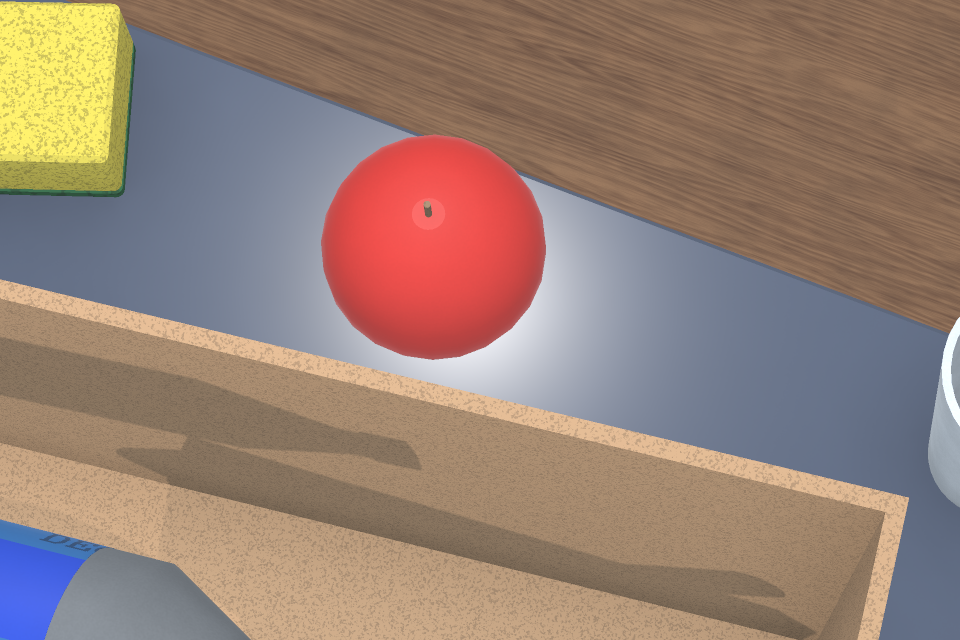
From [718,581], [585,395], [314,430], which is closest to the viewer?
[314,430]

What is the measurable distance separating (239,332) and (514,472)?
21.1cm

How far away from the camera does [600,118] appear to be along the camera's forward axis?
1.993 metres

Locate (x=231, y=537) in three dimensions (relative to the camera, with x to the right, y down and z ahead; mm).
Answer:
(-90, 79, 958)

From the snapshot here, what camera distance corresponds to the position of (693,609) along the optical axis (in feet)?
3.071

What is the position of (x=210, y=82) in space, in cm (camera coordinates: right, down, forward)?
(-10.4, -9.1, 101.2)

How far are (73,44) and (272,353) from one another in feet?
0.873

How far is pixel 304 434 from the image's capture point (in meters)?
0.826

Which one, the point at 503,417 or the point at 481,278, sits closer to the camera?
the point at 503,417

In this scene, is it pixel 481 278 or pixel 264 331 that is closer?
pixel 481 278

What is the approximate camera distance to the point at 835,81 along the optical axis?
1.995m

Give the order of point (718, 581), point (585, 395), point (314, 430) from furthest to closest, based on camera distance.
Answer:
point (585, 395) > point (718, 581) > point (314, 430)

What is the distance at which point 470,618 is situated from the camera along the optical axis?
94.6cm

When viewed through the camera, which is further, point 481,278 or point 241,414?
point 481,278

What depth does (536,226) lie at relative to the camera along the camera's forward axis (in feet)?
3.070

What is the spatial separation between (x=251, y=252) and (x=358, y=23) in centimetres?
104.9

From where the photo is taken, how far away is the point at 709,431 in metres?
0.966

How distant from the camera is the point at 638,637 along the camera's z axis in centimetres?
94.2

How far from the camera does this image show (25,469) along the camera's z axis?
96.7 centimetres

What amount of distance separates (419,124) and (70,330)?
48.59 inches

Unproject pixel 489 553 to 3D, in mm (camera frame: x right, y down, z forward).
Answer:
(3, 83, 934)

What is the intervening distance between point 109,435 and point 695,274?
0.229 m

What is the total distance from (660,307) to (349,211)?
0.426 ft
